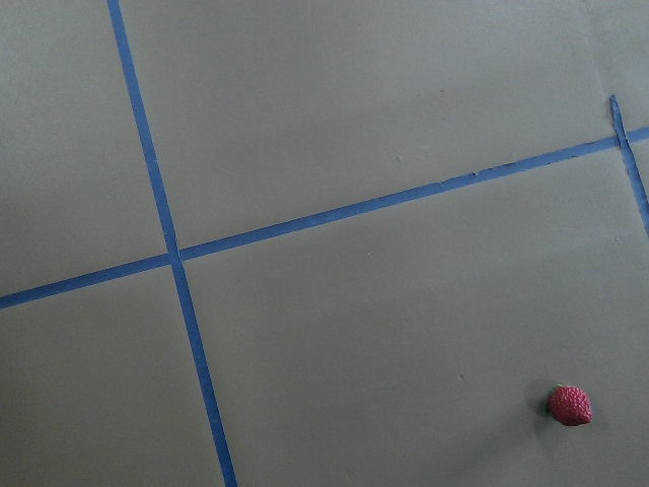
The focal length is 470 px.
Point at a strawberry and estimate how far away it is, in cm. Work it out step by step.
Position in the image: (569, 403)
Edges: (569, 386), (569, 425)
Size in the image = 425 - 386 = 39 px
True size ~ 3.0 cm
Depth = focal length * true size / size in the image = 470 * 3.0 / 39 = 36.2 cm
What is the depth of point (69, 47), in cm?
41.0
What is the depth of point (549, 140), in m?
0.409
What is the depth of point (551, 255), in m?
0.401
